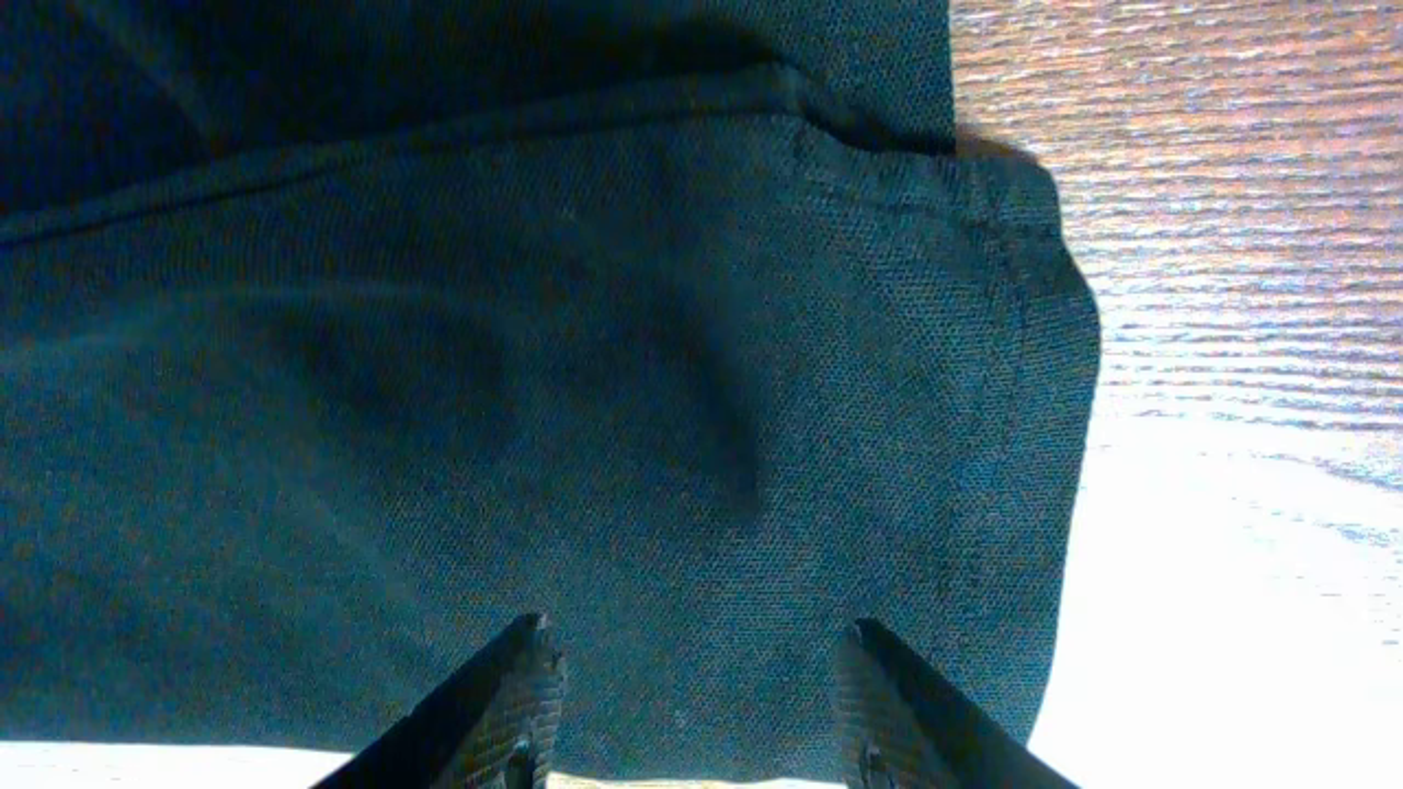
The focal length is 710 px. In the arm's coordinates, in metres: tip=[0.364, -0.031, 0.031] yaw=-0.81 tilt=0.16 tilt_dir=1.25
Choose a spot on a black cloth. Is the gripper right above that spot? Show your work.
Black cloth: pixel (610, 353)
Spot straight below the gripper: (711, 524)
Gap right in the picture ≈ -0.019 m
Gap up in the picture ≈ 0.031 m
Picture right, in the arm's axes = (cos(yaw), sin(yaw)) = (cos(-0.81), sin(-0.81)) = (0.689, -0.724)
Picture up, in the arm's axes = (-sin(yaw), cos(yaw)) = (0.724, 0.689)
Move = gap right × picture right + gap up × picture up = -0.019 × (0.689, -0.724) + 0.031 × (0.724, 0.689) = (0.009, 0.035) m
Target = tip + move = (0.364, -0.031) + (0.009, 0.035) = (0.373, 0.004) m
Length of the move = √(0.009² + 0.035²) = 0.036 m
Lined up (within 0.02 m)? 0.036 ≥ 0.02, so no
